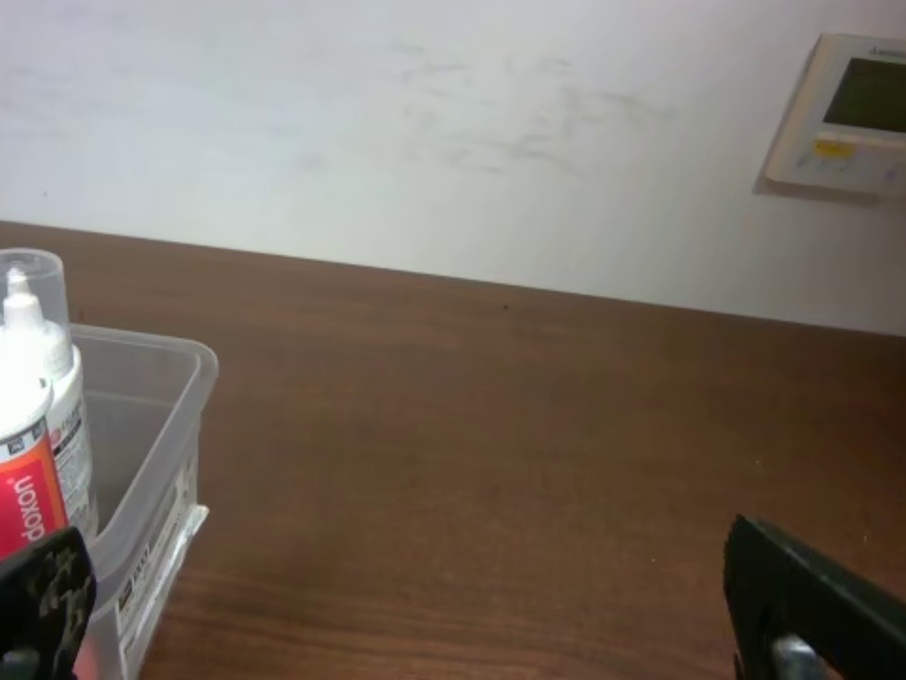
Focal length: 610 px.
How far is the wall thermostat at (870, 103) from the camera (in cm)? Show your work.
True size ≈ 12.7 cm
Opposite edges: (858, 192), (879, 40)
Size in the image = √((879 - 858)² + (192 - 40)²) = 153 px
Depth = focal length · true size / size in the image = 610 · 12.7 / 153 = 50.6 cm
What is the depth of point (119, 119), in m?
0.56
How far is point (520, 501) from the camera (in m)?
0.36
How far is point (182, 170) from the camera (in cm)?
58.2
